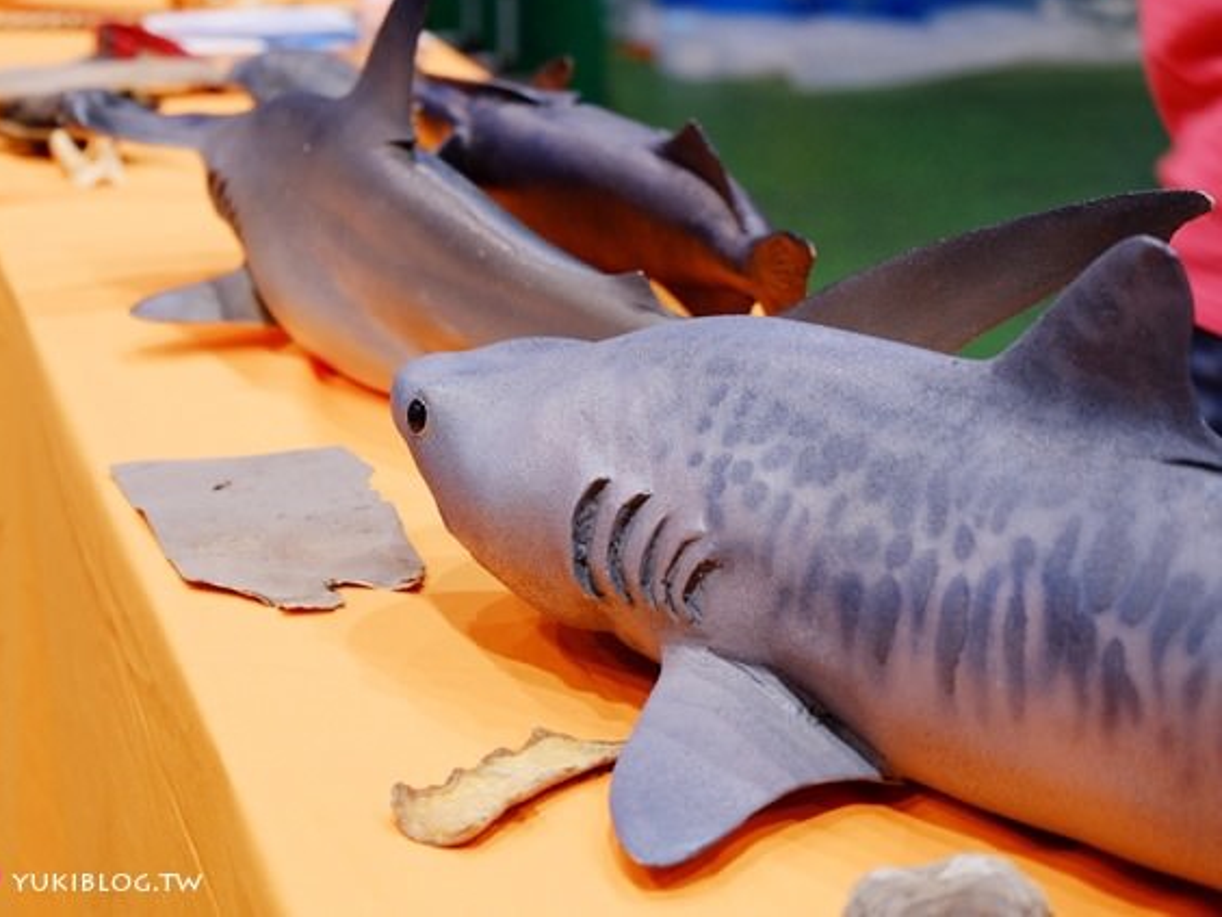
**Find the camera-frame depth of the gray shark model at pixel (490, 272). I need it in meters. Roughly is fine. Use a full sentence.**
The distance between the lens and the gray shark model at pixel (490, 272) is 1.71 m.

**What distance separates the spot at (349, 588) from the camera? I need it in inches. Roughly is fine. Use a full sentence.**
From where the picture was taken, the spot at (349, 588) is about 62 in away.

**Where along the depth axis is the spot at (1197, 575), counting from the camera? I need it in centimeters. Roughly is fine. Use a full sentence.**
In camera coordinates, the spot at (1197, 575) has a depth of 122 cm.

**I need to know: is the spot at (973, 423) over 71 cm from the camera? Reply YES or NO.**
YES

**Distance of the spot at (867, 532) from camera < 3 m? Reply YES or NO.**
YES

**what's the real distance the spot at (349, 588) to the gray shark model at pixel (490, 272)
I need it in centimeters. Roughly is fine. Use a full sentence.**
Taking depth into account, the spot at (349, 588) and the gray shark model at pixel (490, 272) are 24 cm apart.

